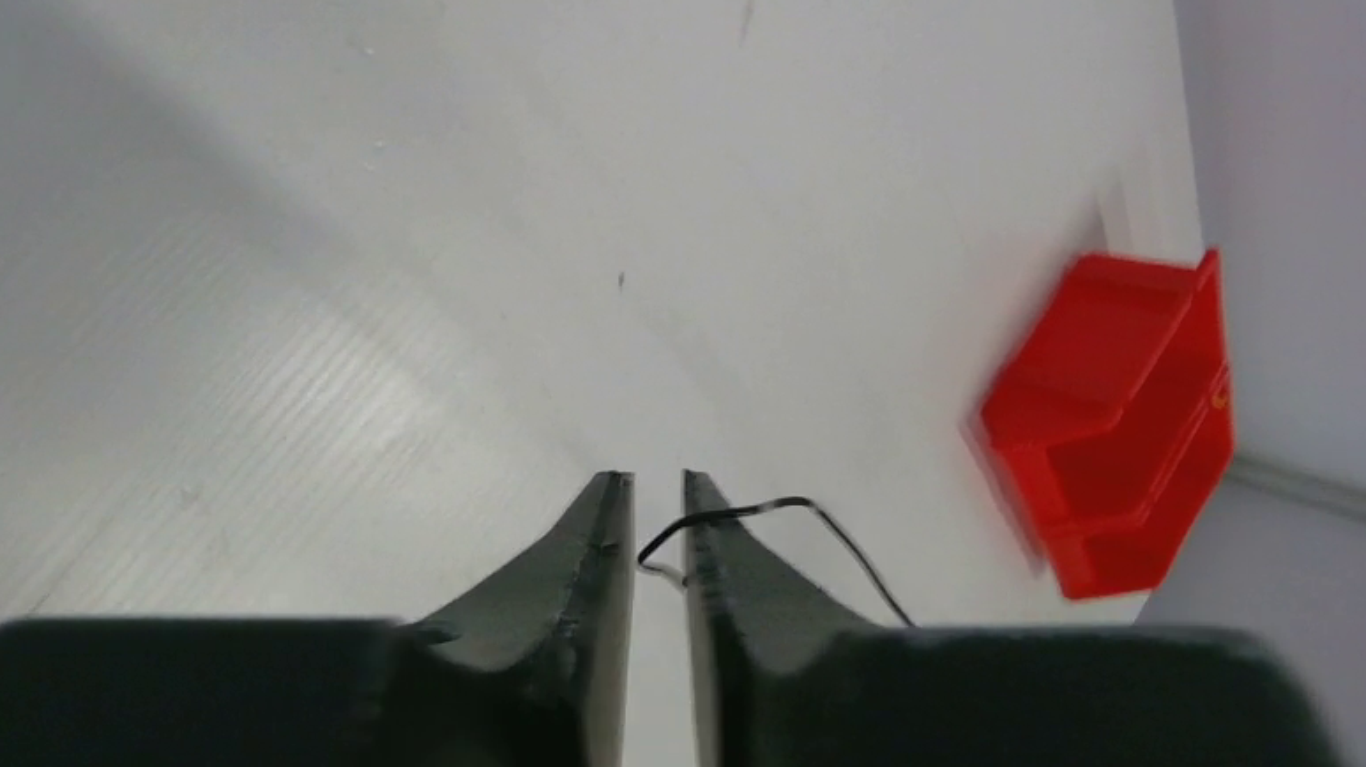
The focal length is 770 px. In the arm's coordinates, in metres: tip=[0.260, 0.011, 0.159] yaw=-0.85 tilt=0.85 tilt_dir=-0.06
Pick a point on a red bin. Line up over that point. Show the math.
Red bin: pixel (1108, 398)
Where the gripper would land: (387, 341)
Offset right in the picture ≈ 0.402 m
Offset up in the picture ≈ -0.083 m
Picture right, in the arm's axes = (cos(yaw), sin(yaw)) = (cos(-0.85), sin(-0.85)) = (0.660, -0.751)
Picture up, in the arm's axes = (-sin(yaw), cos(yaw)) = (0.751, 0.660)
Move = offset right * picture right + offset up * picture up = 0.402 * (0.660, -0.751) + (-0.083) * (0.751, 0.660) = (0.203, -0.357) m
Goal = tip + move = (0.260, 0.011) + (0.203, -0.357) = (0.463, -0.346) m
Length of the move = sqrt(0.203^2 + (-0.357)^2) = 0.411 m
Lined up to begin with (within 0.02 m)? 0.411 >= 0.02, so no
